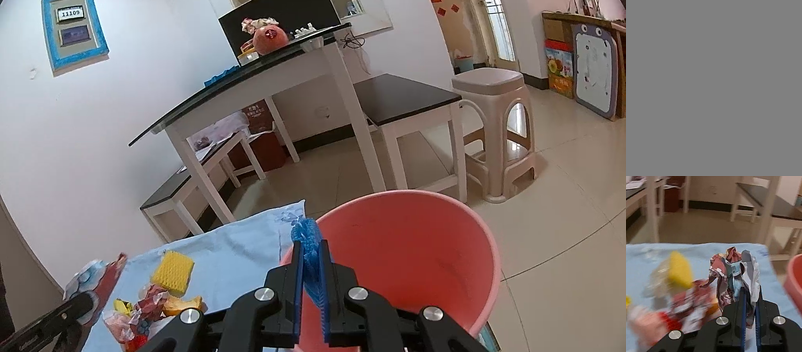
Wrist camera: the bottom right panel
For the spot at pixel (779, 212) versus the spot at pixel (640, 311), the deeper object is the spot at pixel (779, 212).
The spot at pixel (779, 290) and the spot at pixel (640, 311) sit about 0.267 m from each other.
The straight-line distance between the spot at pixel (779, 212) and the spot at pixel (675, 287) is 0.782 m.
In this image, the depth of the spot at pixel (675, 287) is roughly 0.306 m.
